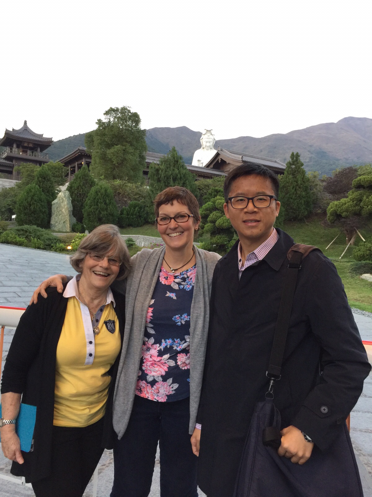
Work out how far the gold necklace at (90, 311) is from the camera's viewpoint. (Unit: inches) I'd estimate 56 in.
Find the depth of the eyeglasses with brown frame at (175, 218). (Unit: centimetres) Approximately 148 cm.
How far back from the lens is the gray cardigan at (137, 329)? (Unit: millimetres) The camera is 1415 mm from the gray cardigan at (137, 329).
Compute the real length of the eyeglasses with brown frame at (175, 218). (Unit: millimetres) Somewhere around 129 mm.
